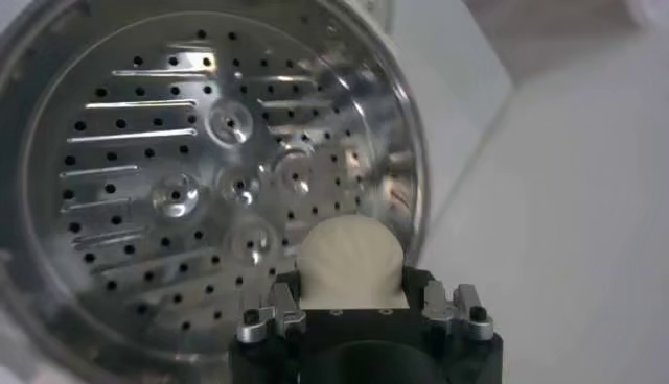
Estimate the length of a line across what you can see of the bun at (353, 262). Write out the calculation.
Real size ~ 7.1 cm
Opposite edges: (297, 262), (402, 262)
Size in pixels = 402 - 297 = 105 px
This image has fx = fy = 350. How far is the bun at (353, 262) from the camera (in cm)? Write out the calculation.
Depth = focal length * real size / size in pixels = 350 * 7.1 / 105 = 23.7 cm
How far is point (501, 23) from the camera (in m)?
0.702
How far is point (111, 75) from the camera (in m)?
0.249
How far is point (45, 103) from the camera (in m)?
0.224
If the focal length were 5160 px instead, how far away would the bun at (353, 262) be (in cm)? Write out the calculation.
Depth = focal length * real size / size in pixels = 5160 * 7.1 / 105 = 348.9 cm
